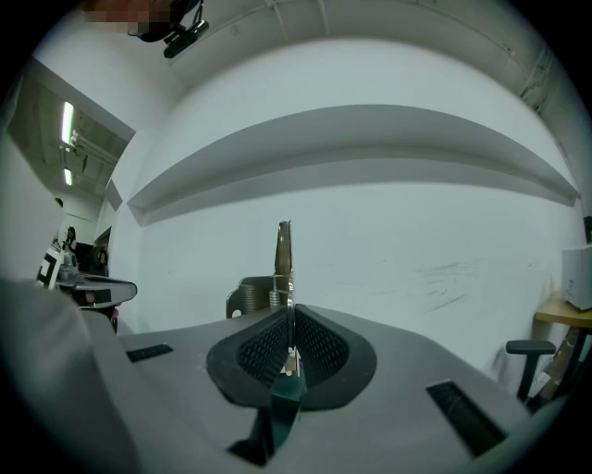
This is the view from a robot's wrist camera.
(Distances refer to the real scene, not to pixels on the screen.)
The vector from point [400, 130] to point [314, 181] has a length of 337 mm.
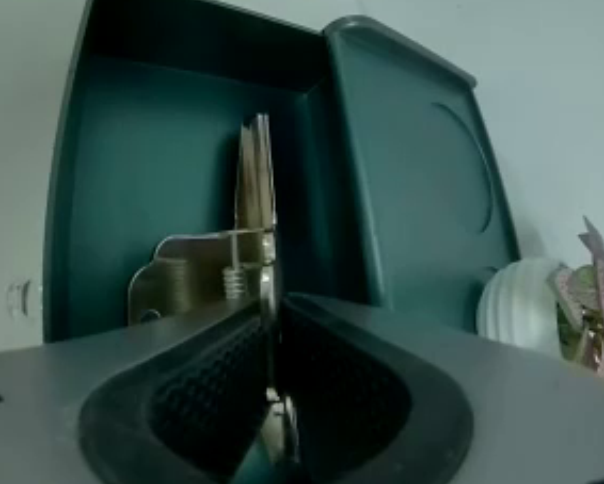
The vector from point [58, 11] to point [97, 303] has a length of 153 mm.
